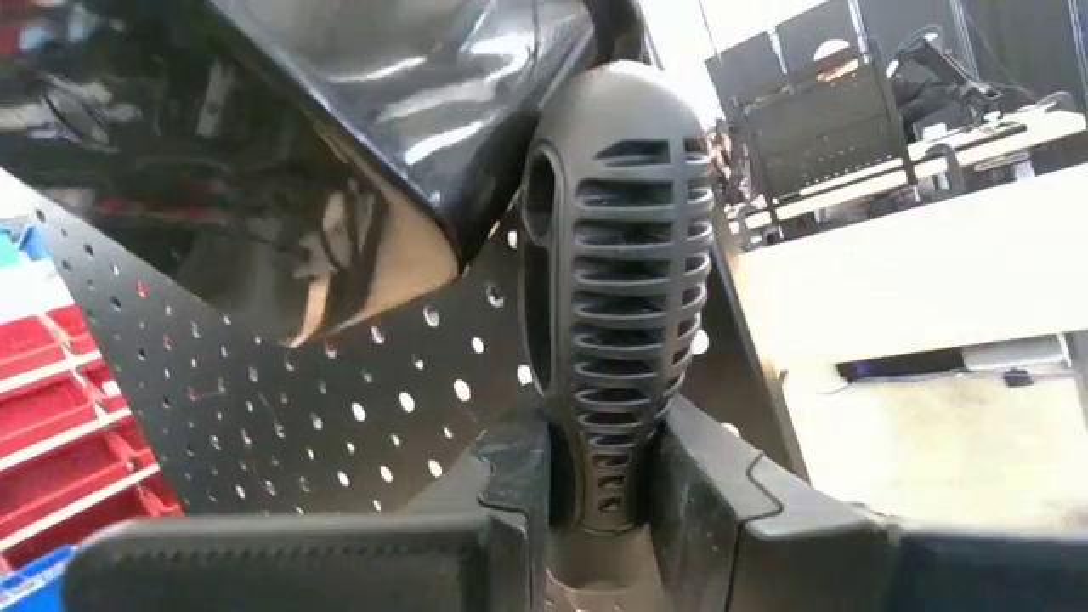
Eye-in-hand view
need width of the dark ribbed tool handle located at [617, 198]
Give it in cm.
2.7cm
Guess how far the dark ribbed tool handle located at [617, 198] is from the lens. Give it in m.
0.071m
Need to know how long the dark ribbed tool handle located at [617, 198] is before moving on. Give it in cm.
7.1cm
